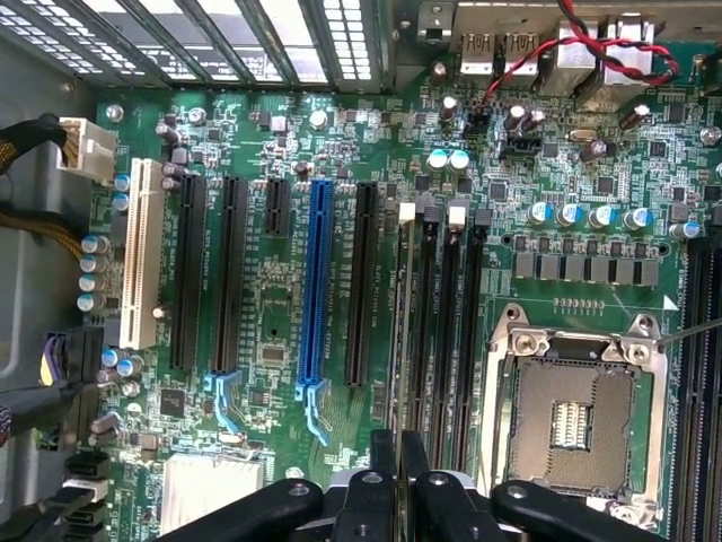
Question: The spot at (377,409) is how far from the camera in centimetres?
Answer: 20.3 cm

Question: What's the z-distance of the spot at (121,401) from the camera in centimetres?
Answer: 21.4 cm

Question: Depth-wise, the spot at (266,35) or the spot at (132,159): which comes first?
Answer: the spot at (266,35)

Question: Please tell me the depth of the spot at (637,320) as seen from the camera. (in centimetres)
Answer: 19.2 cm

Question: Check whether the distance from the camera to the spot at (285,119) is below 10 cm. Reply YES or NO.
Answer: NO

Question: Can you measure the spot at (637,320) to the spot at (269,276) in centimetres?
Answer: 16.6 cm

